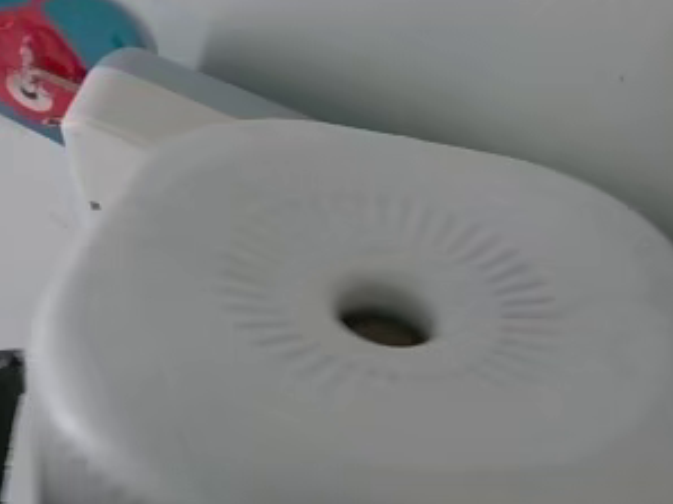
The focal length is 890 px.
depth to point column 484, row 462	6.8 centimetres
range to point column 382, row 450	6.8 centimetres
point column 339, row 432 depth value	6.8 centimetres
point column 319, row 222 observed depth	8.6 centimetres
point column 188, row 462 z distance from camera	6.5 centimetres
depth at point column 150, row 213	8.3 centimetres
